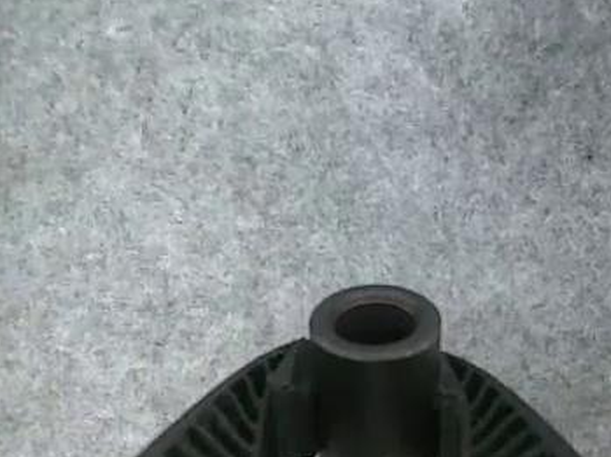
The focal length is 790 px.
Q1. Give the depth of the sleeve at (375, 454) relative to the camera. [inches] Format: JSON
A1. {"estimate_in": 4.8}

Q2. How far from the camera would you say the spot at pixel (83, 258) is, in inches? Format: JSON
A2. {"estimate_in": 9.4}

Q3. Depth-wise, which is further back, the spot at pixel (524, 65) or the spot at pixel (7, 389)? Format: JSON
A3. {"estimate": "spot at pixel (7, 389)"}

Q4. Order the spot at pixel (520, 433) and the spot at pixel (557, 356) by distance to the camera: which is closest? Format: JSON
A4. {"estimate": "spot at pixel (520, 433)"}

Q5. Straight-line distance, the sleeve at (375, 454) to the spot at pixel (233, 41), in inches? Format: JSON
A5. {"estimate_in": 5.5}

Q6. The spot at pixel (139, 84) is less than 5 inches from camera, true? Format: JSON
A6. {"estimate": false}

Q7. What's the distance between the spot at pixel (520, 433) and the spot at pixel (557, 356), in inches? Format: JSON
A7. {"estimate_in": 4.5}

